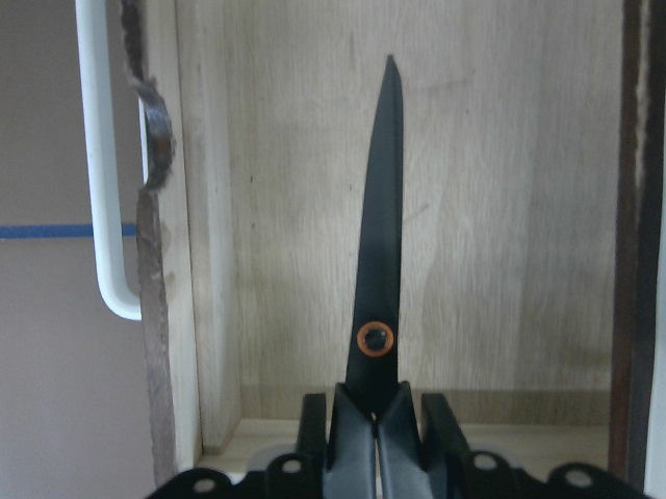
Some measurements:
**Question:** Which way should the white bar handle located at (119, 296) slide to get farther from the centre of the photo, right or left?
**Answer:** left

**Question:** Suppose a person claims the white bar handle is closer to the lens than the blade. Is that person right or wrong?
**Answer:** wrong

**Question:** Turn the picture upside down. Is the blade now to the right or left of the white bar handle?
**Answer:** left

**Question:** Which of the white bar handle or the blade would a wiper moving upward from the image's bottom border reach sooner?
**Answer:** the blade

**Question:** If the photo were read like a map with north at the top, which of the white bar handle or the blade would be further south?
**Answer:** the blade

